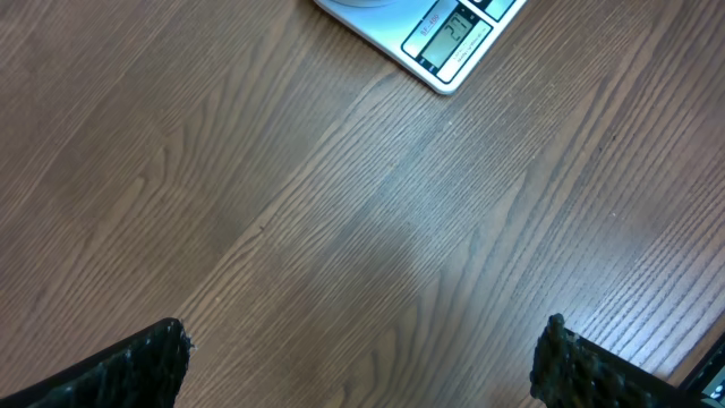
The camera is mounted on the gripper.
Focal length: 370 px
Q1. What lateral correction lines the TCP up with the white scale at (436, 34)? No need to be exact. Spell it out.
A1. Six centimetres to the right

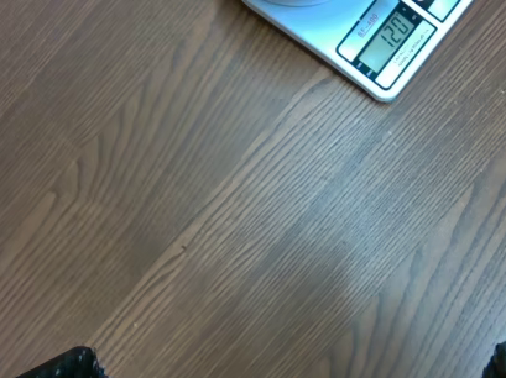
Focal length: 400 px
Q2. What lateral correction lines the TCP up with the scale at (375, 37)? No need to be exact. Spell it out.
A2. Seven centimetres to the right

